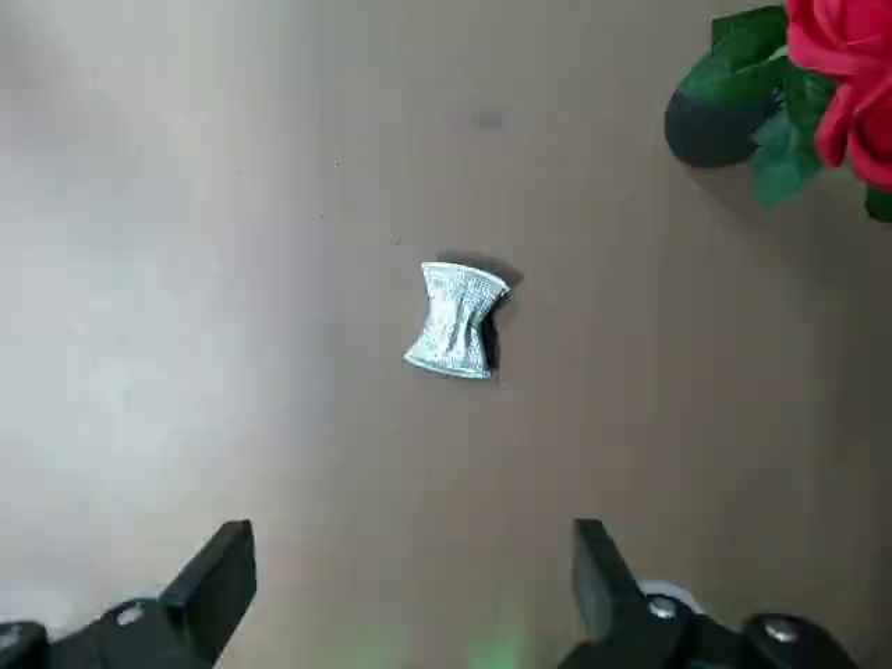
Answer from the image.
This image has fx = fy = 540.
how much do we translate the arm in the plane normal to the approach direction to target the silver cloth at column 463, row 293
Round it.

right: 1 inch and up: 2 inches

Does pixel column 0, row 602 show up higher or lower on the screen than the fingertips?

lower

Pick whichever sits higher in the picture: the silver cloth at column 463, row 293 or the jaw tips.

the silver cloth at column 463, row 293

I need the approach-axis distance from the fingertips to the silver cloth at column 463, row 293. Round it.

16 inches

